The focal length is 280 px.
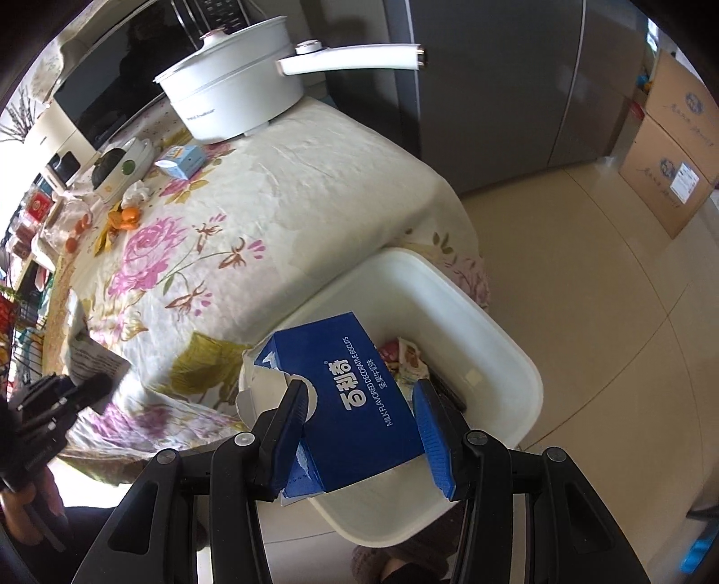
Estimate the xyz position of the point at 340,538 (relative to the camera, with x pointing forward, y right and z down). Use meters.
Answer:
(0.384, -0.038, 0.407)

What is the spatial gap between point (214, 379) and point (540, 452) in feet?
1.719

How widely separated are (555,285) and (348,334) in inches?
21.05

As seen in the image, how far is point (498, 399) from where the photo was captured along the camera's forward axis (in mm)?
274

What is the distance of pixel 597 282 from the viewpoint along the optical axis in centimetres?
45.7

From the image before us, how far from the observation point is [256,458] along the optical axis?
0.231 ft

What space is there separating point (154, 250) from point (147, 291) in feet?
0.214

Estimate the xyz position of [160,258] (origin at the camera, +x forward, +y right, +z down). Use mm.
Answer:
(266, -244, -70)

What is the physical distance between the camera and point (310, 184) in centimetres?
25.8

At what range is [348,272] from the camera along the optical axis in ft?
0.834

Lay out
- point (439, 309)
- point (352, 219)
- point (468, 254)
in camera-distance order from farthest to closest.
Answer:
point (468, 254), point (439, 309), point (352, 219)

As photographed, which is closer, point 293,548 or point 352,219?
point 352,219

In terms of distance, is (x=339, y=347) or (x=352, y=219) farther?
(x=352, y=219)

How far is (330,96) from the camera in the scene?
641mm

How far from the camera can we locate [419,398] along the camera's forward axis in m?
0.108

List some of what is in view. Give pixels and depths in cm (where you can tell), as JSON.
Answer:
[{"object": "grey cabinet", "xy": [494, 89]}, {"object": "torn blue biscuit box", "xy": [354, 395], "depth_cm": 12.2}, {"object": "bin", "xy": [449, 278]}, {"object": "packet", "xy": [97, 362]}]

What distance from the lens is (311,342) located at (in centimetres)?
13.9

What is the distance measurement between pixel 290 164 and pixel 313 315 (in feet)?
0.594
